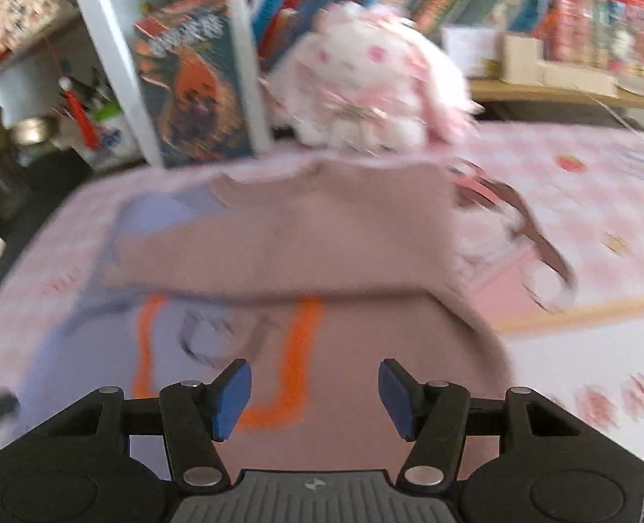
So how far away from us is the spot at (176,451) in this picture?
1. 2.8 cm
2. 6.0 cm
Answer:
2. 6.0 cm
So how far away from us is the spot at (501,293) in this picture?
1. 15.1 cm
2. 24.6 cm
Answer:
2. 24.6 cm
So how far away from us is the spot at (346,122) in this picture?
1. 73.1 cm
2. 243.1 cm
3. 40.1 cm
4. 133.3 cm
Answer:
3. 40.1 cm
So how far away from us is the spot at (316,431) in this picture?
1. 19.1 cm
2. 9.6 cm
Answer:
1. 19.1 cm
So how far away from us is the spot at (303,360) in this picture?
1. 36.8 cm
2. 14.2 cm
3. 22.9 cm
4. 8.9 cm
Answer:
3. 22.9 cm
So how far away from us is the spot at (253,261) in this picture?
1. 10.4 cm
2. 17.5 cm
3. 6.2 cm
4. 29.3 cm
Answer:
4. 29.3 cm
